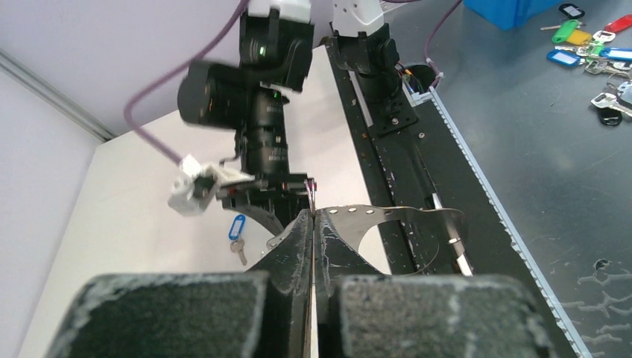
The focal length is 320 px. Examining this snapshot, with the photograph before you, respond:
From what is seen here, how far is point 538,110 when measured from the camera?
0.467 meters

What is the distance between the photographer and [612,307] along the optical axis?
0.321m

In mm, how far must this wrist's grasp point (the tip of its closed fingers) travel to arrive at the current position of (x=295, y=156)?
460

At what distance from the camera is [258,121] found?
35.4 centimetres

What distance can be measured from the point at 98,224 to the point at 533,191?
83.6 centimetres

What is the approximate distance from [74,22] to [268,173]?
2.295 ft

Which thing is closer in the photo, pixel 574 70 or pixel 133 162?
pixel 574 70

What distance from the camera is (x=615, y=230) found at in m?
0.355

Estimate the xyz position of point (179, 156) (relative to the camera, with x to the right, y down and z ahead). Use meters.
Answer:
(-0.316, -0.053, 0.732)

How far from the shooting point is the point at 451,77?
56.2 centimetres

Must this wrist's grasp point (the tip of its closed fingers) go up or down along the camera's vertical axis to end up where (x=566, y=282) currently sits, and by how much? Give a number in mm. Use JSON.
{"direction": "down", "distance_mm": 94}

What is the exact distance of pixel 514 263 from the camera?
1.225 ft

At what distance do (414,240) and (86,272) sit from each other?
64.7 centimetres

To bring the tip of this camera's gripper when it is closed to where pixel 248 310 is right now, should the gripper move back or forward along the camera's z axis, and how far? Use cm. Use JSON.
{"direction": "back", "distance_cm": 11.7}

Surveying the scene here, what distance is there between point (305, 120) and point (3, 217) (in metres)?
0.646

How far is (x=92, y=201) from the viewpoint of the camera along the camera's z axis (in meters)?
0.770

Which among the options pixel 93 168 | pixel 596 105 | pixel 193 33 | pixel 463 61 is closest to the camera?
pixel 596 105

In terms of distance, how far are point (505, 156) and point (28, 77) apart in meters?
1.043

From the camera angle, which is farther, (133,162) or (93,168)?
(93,168)

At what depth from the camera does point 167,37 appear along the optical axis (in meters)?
0.765

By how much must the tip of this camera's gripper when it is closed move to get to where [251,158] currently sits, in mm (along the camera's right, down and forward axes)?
(-72, -42, 209)

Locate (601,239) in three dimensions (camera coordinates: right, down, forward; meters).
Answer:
(0.317, 0.067, 0.355)

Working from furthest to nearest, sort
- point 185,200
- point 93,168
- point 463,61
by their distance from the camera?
1. point 93,168
2. point 463,61
3. point 185,200

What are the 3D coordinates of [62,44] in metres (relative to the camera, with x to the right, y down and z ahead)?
(-0.593, -0.316, 0.738)

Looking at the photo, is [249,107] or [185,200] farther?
[249,107]

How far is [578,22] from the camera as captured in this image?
0.518m

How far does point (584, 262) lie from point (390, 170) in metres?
0.260
